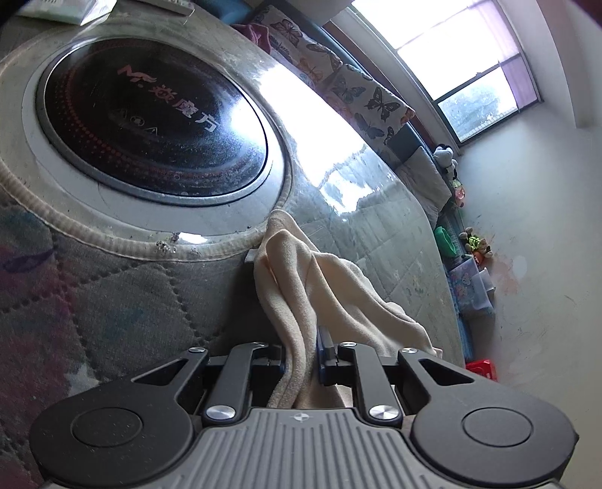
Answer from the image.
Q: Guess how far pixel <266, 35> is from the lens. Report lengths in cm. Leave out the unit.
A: 111.0
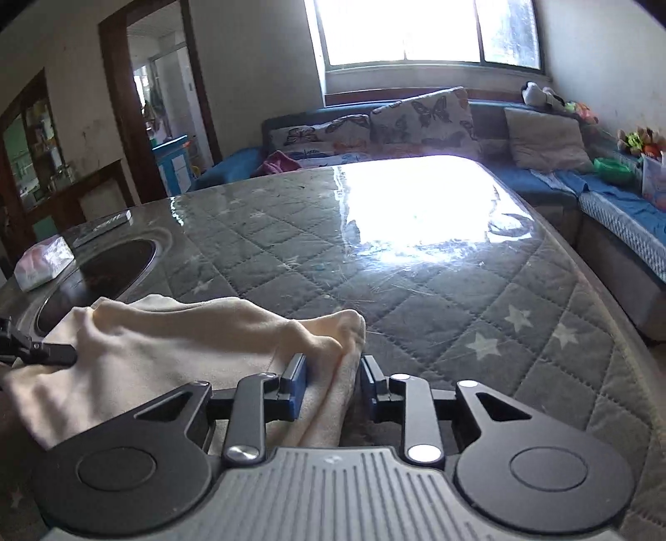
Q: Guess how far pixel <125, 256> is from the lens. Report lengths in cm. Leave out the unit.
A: 41.2
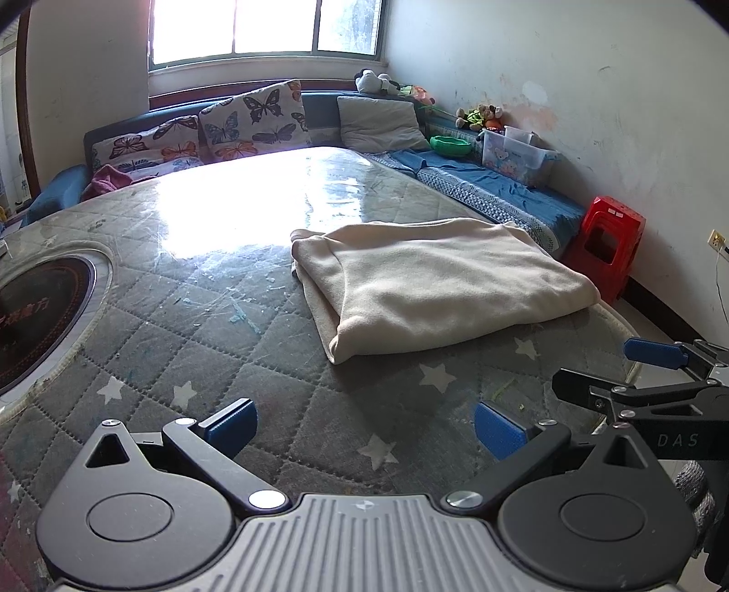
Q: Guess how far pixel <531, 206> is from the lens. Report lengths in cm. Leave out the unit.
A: 148.9
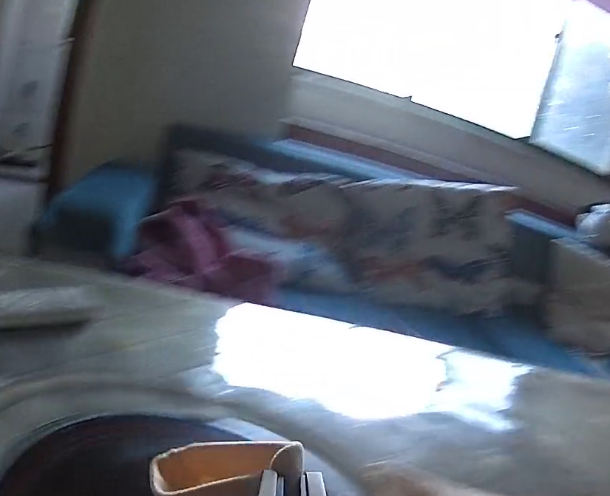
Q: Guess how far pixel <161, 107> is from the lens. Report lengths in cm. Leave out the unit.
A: 200.4
